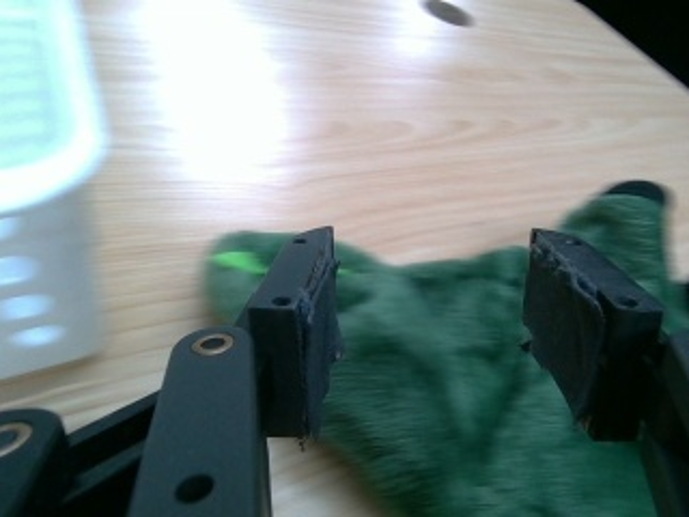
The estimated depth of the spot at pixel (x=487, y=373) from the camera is 18 centimetres.
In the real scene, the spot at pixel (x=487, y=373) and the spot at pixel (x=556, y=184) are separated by 16 centimetres, point to point.
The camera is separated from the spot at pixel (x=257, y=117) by 25 centimetres.
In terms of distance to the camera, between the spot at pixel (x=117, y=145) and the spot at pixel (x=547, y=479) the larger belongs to the spot at pixel (x=117, y=145).
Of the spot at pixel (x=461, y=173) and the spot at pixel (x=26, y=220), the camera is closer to the spot at pixel (x=26, y=220).
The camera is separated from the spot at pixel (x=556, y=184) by 28 centimetres.
